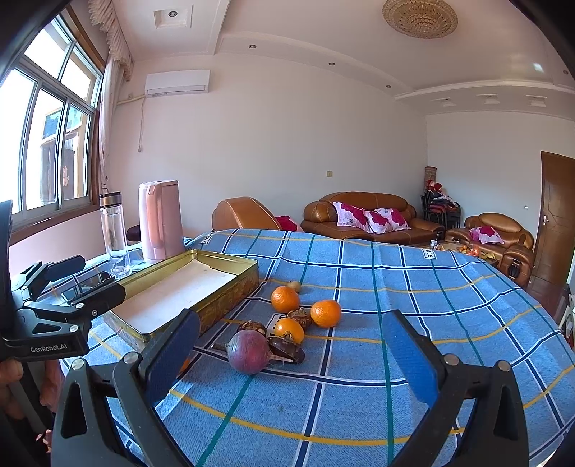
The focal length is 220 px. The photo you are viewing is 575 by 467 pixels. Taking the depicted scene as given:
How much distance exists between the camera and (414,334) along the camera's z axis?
0.080 meters

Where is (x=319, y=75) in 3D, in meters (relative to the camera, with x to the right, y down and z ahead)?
(0.432, -2.548, 2.518)

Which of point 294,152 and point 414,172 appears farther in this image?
point 414,172

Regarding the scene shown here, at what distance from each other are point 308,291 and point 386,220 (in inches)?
104.39

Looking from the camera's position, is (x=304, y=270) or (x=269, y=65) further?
(x=269, y=65)

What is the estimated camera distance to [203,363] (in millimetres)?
231

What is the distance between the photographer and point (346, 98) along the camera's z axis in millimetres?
2787

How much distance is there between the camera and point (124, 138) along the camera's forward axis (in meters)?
1.824

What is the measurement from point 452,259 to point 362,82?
3.729 meters

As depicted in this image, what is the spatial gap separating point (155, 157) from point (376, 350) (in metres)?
2.757

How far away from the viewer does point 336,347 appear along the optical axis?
0.270 metres

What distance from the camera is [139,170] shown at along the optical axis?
204.3cm

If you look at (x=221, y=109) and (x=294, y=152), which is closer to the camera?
(x=221, y=109)

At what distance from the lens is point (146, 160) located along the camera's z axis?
204.3 cm

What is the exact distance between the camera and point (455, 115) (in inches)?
112.16

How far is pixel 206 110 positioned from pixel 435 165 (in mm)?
4266

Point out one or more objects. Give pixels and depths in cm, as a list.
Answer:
- purple round fruit (250, 351): 21.4 cm
- gold tin tray (230, 262): 47.8 cm

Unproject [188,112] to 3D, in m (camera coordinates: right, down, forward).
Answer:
(-1.216, -1.610, 2.066)
